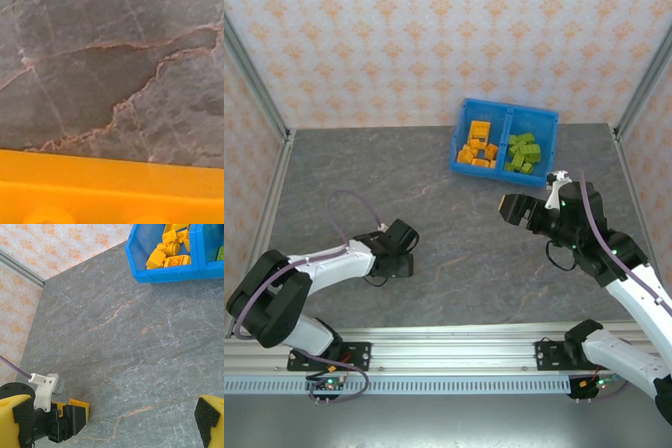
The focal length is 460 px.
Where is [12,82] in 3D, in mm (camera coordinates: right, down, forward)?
(-20, -6, 89)

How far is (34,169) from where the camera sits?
83mm

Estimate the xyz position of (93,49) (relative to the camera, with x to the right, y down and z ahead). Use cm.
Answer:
(-0.4, -1.2, 8.9)

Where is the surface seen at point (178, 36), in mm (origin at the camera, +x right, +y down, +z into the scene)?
(13, -15, 89)

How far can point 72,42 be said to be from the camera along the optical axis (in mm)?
88

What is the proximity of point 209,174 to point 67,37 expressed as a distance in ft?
0.125

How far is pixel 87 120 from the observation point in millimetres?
92

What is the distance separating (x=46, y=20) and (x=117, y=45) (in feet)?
0.048

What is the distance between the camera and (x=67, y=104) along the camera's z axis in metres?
0.091

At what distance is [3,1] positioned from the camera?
8.6 centimetres

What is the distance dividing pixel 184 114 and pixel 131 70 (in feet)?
0.046

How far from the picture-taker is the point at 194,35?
0.089 m

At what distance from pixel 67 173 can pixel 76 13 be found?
0.100 ft

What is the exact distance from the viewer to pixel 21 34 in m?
0.088

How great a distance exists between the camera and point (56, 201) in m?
0.076

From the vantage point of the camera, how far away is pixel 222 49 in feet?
0.296

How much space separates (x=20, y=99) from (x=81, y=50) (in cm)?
1.5
